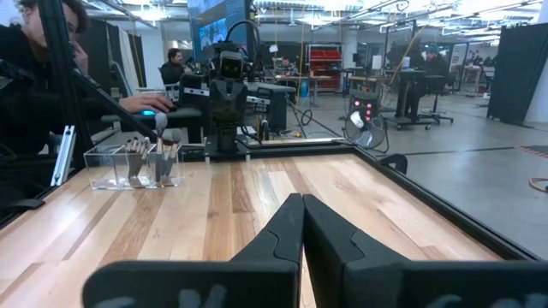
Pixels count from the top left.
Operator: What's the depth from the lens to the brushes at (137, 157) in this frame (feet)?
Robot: 1.8 ft
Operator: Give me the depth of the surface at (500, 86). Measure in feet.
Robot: 14.9 ft
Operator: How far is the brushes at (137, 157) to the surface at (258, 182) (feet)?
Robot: 0.8 ft
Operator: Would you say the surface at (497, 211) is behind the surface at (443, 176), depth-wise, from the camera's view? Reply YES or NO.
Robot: NO
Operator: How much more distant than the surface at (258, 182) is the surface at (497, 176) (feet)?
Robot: 7.0 ft
